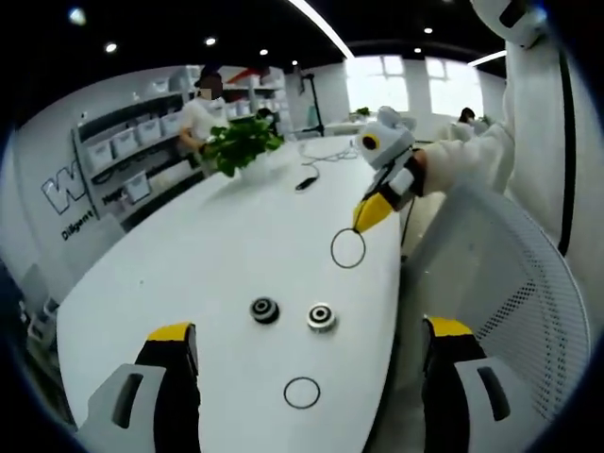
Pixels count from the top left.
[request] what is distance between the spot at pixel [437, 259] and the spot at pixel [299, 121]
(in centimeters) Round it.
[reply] Between the spot at pixel [437, 259] and the spot at pixel [299, 121], the distance is 543 centimeters.
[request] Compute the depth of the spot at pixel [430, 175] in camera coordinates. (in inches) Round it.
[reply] The distance from the camera to the spot at pixel [430, 175] is 10 inches.
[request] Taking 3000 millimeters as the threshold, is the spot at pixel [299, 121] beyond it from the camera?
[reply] yes
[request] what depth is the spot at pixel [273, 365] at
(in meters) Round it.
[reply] From the viewpoint of this photo, the spot at pixel [273, 365] is 0.22 meters away.
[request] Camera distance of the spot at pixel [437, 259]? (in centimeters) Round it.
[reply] The spot at pixel [437, 259] is at a depth of 26 centimeters.
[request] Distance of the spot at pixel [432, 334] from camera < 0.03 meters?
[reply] no
